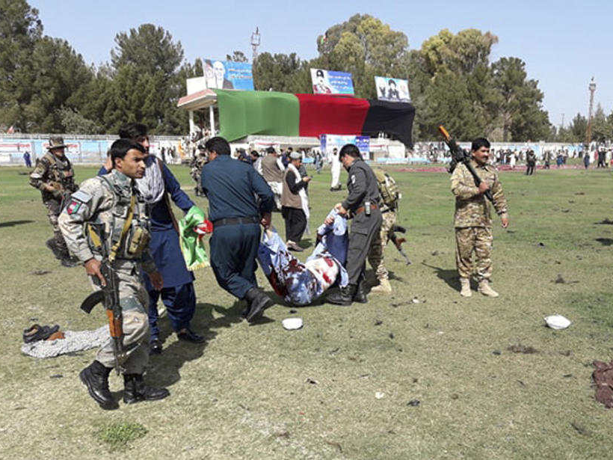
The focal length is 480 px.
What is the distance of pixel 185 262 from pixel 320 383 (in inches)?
68.9

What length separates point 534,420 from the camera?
11.3ft

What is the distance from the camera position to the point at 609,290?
651cm

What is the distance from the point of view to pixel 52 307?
19.9ft

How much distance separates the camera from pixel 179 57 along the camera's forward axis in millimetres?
76380

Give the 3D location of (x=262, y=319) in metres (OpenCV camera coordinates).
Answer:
(-0.52, 1.05, 5.63)

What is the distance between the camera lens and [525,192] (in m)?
20.1

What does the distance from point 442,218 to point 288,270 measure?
827cm

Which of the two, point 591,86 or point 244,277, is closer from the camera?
point 244,277

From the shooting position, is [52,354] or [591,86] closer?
[52,354]

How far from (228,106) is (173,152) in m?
7.33

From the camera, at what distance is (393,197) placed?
22.0ft

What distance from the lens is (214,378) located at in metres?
4.19

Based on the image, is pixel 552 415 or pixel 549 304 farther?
pixel 549 304

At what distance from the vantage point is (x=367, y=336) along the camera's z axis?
508cm

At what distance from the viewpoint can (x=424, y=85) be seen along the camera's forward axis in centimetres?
7492

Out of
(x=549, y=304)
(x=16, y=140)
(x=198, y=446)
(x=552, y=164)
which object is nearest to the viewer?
(x=198, y=446)

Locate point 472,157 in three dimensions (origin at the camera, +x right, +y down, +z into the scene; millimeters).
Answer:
(2178, -949, 6197)

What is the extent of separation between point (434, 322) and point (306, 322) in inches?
57.9

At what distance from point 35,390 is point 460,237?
4964mm

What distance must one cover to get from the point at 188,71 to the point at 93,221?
232 ft

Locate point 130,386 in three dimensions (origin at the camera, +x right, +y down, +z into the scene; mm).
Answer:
(-1362, 1211, 3778)

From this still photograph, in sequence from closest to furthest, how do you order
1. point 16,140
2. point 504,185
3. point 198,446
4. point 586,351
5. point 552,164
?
point 198,446
point 586,351
point 504,185
point 16,140
point 552,164
